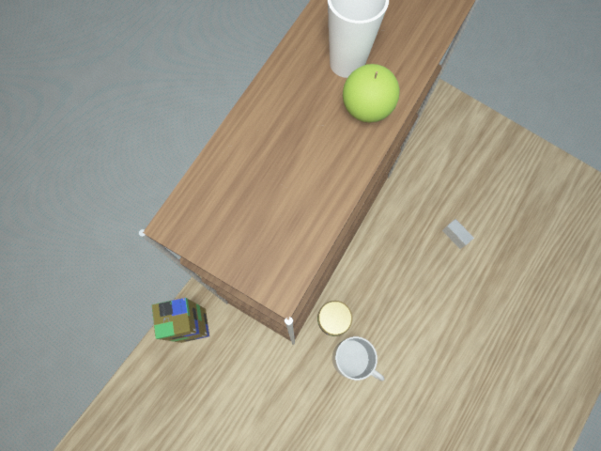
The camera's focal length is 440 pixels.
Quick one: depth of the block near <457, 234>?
Approximately 1.125 m.
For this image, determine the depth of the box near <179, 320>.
Somewhere near 0.894 m.
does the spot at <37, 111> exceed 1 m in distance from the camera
yes
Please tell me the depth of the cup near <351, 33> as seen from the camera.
Looks like 0.480 m.
